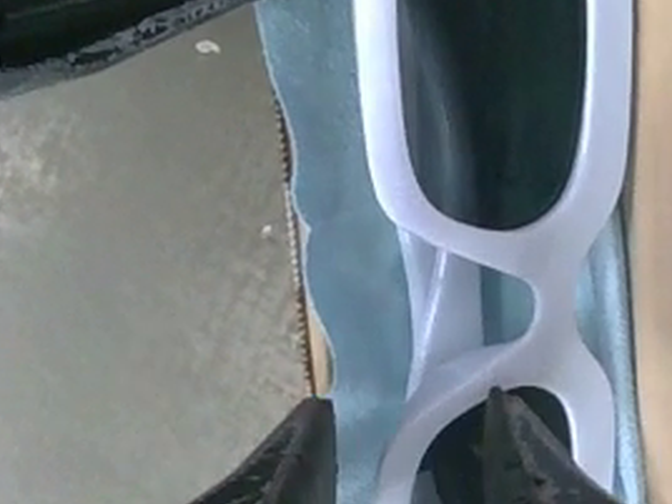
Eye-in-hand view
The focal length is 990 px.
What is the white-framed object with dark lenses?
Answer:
It is a pair of sunglasses.
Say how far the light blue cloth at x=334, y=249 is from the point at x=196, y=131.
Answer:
1.9 inches.
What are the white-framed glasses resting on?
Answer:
The white-framed glasses are resting on a blue cloth.
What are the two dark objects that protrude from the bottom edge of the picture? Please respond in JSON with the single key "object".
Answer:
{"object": "gripper fingers"}
